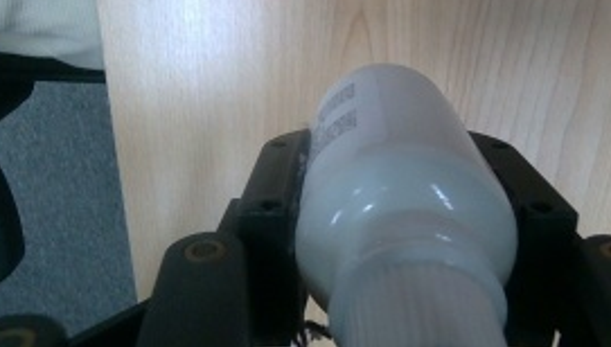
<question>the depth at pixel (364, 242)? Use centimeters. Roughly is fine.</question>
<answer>7 centimeters</answer>
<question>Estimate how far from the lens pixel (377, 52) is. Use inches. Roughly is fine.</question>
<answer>9 inches</answer>
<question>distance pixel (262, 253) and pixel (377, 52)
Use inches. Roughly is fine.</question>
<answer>7 inches</answer>
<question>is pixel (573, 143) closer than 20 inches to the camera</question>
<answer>yes</answer>
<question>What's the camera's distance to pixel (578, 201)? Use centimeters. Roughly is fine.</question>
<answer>26 centimeters</answer>
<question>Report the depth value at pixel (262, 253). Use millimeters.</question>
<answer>79 millimeters</answer>
